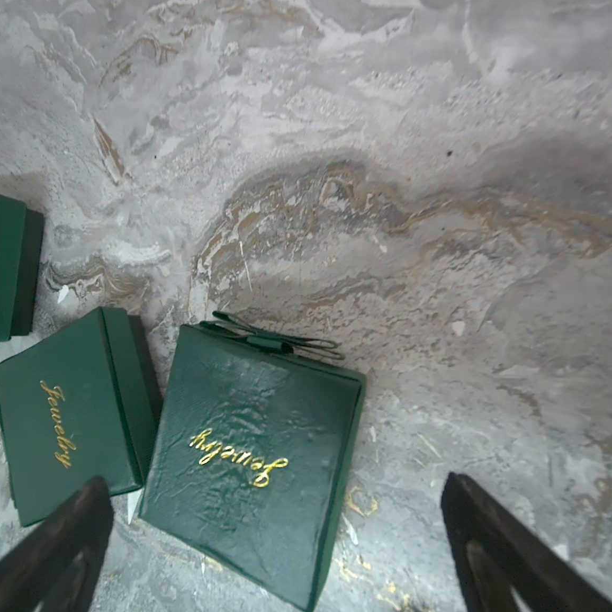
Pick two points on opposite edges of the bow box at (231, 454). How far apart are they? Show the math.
Actual size ≈ 8.6 cm
Opposite edges: (157, 438), (346, 481)
Apparent size = √((346 − 157)² + (481 − 438)²) = 194 px
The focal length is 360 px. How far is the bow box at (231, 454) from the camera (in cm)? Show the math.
Depth = focal length × actual size / apparent size = 360 × 8.6 / 194 = 16.0 cm
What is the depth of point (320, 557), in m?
0.136
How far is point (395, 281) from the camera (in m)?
0.170
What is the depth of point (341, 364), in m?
0.174
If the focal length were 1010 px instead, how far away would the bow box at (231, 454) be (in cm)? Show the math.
Depth = focal length × actual size / apparent size = 1010 × 8.6 / 194 = 44.8 cm
